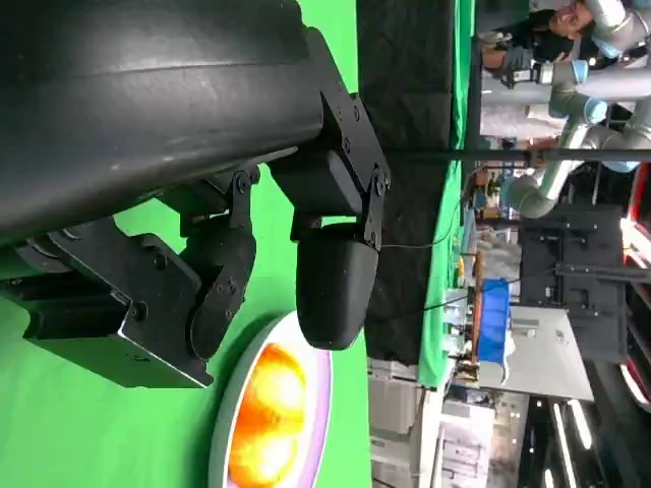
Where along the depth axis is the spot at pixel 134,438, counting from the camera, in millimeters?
206
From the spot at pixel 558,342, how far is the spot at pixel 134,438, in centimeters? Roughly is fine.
166
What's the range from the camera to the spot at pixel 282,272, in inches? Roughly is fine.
14
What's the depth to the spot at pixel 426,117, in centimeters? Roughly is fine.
88
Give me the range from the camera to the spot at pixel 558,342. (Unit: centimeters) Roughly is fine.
153
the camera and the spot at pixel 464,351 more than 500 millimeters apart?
Yes
